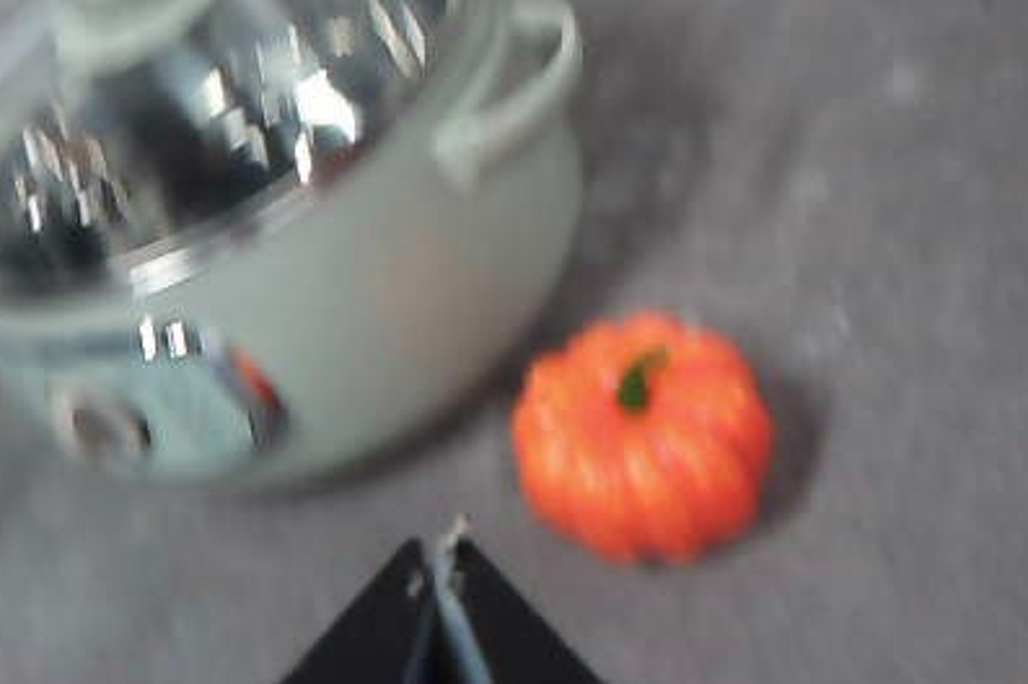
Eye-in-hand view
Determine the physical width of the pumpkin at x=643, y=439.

About 8.2 centimetres, judging by the image.

